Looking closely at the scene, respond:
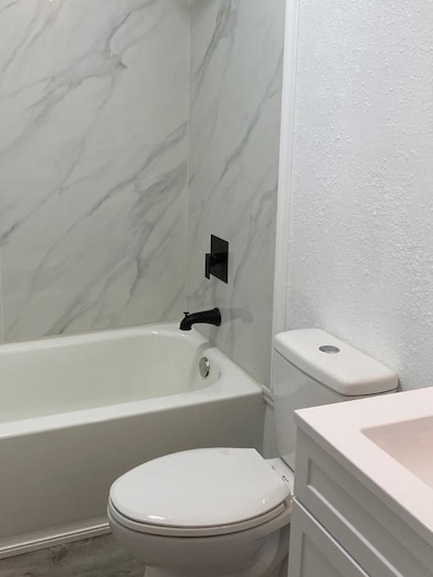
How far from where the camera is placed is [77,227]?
2.84 m

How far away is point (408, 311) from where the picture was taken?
1740mm

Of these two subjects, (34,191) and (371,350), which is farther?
(34,191)

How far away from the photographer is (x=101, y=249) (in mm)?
2903

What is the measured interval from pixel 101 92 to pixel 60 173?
1.15 ft

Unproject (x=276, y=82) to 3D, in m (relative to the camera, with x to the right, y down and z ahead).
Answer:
(0.18, -0.64, 2.19)

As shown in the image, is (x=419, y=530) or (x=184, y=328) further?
(x=184, y=328)

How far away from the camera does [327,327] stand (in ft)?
6.82

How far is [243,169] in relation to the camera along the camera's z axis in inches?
97.2

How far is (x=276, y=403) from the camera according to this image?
208cm

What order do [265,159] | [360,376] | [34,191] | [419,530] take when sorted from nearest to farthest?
[419,530] → [360,376] → [265,159] → [34,191]

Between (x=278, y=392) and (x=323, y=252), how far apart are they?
1.37ft

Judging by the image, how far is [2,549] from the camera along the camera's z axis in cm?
228

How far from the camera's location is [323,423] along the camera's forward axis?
1311 mm

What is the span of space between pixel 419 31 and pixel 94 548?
1.82m

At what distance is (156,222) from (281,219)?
2.85ft

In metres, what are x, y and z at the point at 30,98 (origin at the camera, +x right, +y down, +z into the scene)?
(-0.70, -0.71, 2.63)

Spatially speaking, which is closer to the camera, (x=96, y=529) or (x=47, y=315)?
(x=96, y=529)

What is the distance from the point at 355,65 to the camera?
182 cm

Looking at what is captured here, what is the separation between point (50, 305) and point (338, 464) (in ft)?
6.10

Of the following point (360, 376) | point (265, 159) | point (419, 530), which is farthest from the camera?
point (265, 159)

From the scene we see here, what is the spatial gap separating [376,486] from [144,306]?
2009mm

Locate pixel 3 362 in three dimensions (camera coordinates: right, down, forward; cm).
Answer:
(-83, 29, 280)
